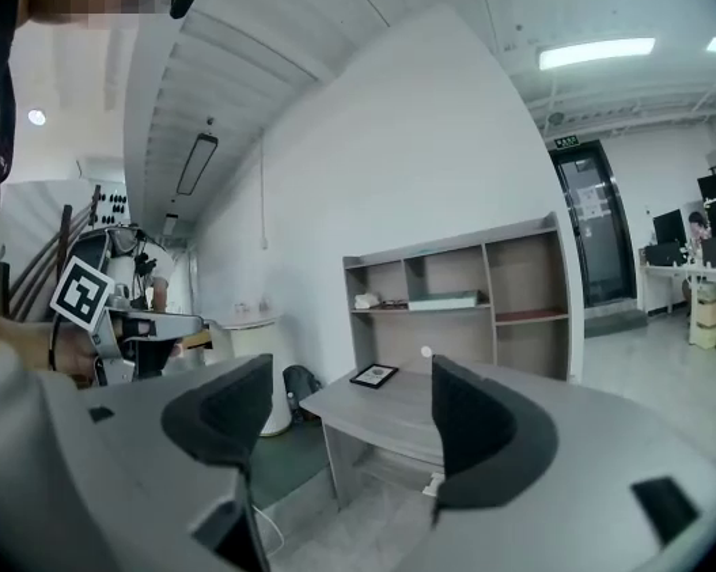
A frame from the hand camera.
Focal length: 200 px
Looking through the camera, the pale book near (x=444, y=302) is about 0.68 metres away.
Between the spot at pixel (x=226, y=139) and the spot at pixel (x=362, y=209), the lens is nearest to the spot at pixel (x=362, y=209).
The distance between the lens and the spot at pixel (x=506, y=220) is 0.65 metres.
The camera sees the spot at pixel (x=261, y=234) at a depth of 1.68 metres.
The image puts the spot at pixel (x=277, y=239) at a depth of 1.53 metres.
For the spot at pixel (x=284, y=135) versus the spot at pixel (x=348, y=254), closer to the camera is the spot at pixel (x=348, y=254).
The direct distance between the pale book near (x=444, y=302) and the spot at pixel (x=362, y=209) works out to 0.64 metres.
